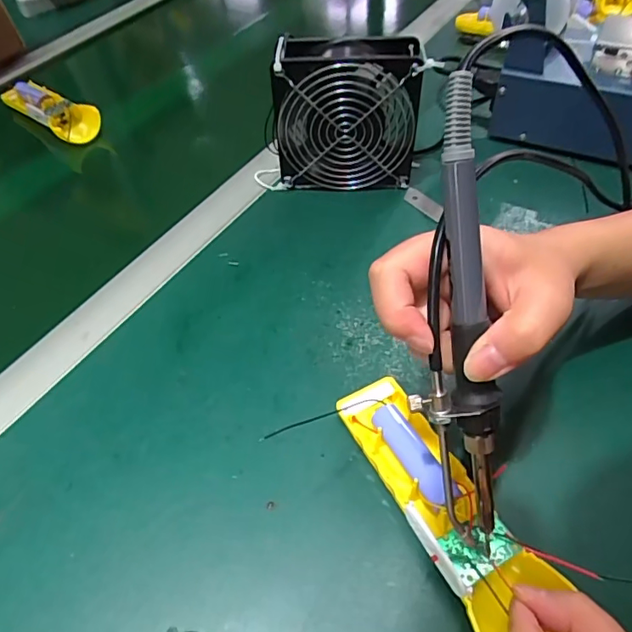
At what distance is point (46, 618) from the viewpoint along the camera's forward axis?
0.28 meters

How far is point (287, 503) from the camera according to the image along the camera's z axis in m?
0.31

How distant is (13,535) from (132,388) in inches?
4.30

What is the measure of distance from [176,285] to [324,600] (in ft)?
0.84

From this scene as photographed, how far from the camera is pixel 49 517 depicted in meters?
0.31

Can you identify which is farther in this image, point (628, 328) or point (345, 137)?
point (345, 137)

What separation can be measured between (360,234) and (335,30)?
0.97 meters

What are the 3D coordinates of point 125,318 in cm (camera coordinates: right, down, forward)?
(-14.8, 0.2, 39.8)

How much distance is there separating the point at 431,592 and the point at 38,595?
214 millimetres

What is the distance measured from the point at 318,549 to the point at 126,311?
0.758 feet

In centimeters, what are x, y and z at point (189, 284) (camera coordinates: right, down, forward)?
(-10.3, -2.5, 41.8)

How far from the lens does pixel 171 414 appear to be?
0.35 m

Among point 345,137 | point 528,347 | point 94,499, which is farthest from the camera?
point 345,137

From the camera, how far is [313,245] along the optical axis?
0.44m

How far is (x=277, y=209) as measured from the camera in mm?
473

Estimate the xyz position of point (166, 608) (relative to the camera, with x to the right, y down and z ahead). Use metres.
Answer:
(-0.080, 0.157, 0.276)

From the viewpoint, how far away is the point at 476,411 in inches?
8.74

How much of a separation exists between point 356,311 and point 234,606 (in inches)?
8.41

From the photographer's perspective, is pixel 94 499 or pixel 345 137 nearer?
pixel 94 499

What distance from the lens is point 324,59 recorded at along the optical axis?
39.2 cm

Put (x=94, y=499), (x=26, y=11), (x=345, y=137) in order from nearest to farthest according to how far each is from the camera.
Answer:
(x=94, y=499), (x=345, y=137), (x=26, y=11)

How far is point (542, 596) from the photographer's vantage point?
23.2 cm

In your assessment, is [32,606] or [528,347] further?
[32,606]
